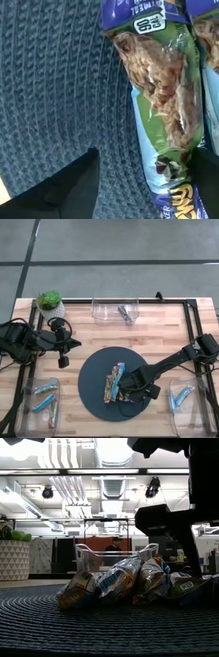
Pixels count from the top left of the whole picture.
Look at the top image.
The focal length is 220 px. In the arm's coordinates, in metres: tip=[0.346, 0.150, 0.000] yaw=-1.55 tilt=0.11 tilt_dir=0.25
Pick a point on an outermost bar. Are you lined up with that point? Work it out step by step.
Outermost bar: at (169, 123)
Spot straight below the gripper: (151, 159)
Gap right in the image: about 0.005 m
Gap up in the image: about 0.022 m
Image right, in the arm's axes = (cos(yaw), sin(yaw)) = (cos(-1.55), sin(-1.55)) = (0.021, -1.000)
Image up, in the arm's axes = (-sin(yaw), cos(yaw)) = (1.000, 0.021)
Move = gap right * image right + gap up * image up = 0.005 * (0.021, -1.000) + 0.022 * (1.000, 0.021) = (0.022, -0.005) m
Goal = tip + move = (0.346, 0.150) + (0.022, -0.005) = (0.368, 0.145) m
Distance to move = sqrt(0.022^2 + (-0.005)^2) = 0.023 m
Lined up (within 0.02 m)? 0.023 >= 0.02, so no
